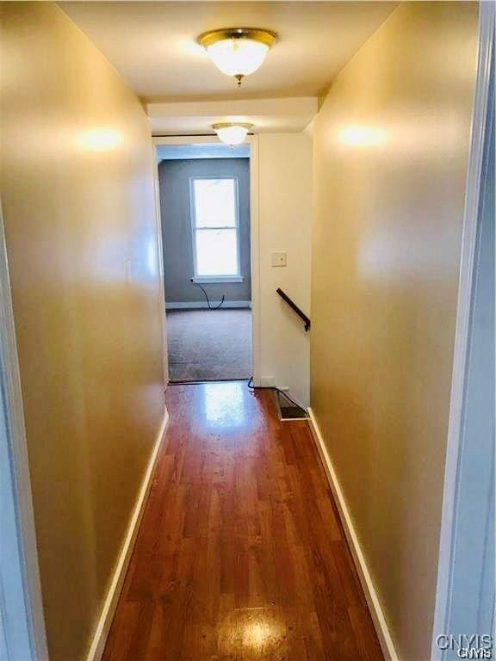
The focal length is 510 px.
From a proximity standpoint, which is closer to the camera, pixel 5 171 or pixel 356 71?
pixel 5 171

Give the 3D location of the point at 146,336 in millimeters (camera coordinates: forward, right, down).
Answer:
(2850, -569, 36)

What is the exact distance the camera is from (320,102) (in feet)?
9.29

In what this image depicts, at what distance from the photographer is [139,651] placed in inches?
70.3

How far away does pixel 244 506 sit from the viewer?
8.70 feet

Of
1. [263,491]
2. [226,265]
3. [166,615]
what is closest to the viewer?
[166,615]

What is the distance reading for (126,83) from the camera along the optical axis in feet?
7.67

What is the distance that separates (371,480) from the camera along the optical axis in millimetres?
1934

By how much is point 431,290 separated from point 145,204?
2.02m

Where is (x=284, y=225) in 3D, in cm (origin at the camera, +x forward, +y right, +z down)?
(400, 29, -83)

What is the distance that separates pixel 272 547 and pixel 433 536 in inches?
47.3

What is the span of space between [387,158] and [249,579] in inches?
68.3

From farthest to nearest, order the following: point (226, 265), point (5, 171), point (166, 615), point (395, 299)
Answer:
point (226, 265), point (166, 615), point (395, 299), point (5, 171)

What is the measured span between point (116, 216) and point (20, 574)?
1433 mm

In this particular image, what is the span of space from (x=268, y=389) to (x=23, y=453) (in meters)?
3.23

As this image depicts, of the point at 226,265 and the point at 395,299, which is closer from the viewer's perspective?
the point at 395,299

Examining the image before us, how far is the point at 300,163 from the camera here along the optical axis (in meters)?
3.88

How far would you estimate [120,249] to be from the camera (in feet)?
7.15

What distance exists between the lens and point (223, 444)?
3328 millimetres

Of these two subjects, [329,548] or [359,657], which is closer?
[359,657]

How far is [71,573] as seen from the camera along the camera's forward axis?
1.49 metres

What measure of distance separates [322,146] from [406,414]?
1860mm

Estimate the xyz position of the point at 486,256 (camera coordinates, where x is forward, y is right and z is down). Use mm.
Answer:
(980, 462, -144)
